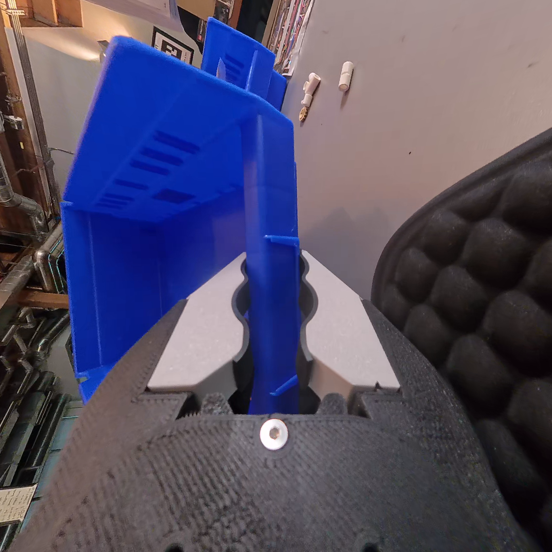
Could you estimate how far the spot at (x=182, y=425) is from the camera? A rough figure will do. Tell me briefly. The spot at (x=182, y=425) is at a depth of 5 cm.
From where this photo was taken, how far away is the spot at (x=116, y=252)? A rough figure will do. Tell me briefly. The camera is separated from the spot at (x=116, y=252) by 29 cm.
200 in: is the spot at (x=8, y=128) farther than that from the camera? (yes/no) No.
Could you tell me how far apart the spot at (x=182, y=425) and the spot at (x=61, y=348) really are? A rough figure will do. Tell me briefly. Taking depth into account, the spot at (x=182, y=425) and the spot at (x=61, y=348) are 633 cm apart.
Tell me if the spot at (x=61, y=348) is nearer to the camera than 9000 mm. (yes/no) Yes.
